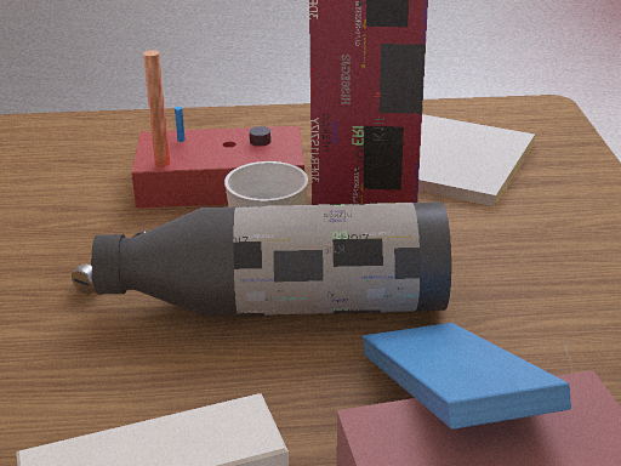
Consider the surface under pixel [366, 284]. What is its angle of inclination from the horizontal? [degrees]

85°

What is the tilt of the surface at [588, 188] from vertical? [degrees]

90°

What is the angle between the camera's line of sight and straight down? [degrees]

59°

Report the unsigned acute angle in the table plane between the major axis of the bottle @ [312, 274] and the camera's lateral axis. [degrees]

1°

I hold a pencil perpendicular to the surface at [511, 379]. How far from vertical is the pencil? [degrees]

26°

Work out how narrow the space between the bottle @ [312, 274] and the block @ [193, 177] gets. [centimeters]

8.0 cm

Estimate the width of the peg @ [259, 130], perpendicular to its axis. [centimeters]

1.3 cm

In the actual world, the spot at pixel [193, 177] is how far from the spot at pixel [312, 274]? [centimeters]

15.0 cm

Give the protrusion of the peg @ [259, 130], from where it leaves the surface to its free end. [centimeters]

0.8 cm

